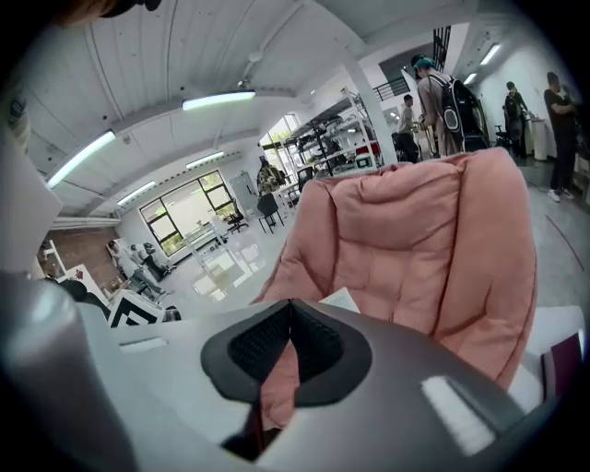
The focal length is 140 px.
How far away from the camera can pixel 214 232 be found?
323.4cm

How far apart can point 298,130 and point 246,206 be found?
3364mm

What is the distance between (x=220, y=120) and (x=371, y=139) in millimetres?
3112

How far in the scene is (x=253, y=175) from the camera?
4.967 meters

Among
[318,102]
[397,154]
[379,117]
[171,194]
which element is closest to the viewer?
[379,117]

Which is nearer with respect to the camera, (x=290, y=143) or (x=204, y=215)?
(x=290, y=143)

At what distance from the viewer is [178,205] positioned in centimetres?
411.7

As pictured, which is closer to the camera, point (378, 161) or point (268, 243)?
point (378, 161)

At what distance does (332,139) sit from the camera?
84.64 inches

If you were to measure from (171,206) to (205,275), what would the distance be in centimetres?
333.3

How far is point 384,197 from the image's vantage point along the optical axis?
1.049ft

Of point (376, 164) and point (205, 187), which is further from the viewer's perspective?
point (205, 187)

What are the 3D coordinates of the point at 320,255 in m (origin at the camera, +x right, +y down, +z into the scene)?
(0.095, 0.081, 0.470)

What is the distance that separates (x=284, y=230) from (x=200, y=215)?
354.3 centimetres

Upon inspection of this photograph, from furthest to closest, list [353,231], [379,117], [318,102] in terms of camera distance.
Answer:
[318,102]
[379,117]
[353,231]

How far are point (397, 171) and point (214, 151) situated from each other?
4728mm

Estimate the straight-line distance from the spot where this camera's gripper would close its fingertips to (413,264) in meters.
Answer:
0.361

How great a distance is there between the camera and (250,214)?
5.176m

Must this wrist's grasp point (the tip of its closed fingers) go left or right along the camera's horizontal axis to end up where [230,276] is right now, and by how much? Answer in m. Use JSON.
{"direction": "left", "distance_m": 1.072}

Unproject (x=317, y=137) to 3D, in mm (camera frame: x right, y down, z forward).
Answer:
(445, -1685, 2198)

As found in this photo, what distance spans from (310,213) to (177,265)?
5241 mm

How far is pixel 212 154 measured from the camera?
3.324 meters

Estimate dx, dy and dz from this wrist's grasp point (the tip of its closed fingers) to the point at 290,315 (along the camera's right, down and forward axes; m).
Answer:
(0.006, 0.011, -0.009)

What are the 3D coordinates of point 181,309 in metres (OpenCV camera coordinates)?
(-1.903, 1.319, 1.829)

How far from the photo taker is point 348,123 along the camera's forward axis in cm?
177.8

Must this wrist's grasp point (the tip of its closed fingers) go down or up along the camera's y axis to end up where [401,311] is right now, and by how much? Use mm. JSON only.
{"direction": "down", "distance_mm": 154}

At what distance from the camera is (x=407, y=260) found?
30.0 centimetres
